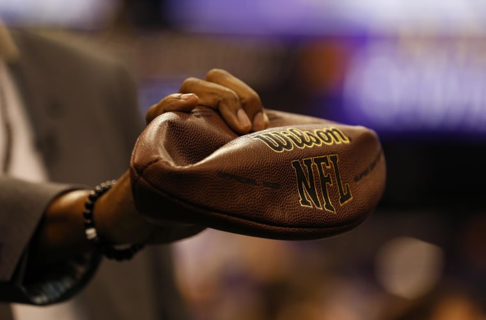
The real-world width of the bracelet located at (93, 230) is close to 8 cm.
Of the brown leather football located at (258, 174) and the bracelet located at (93, 230), the one nearer the lens is the brown leather football.
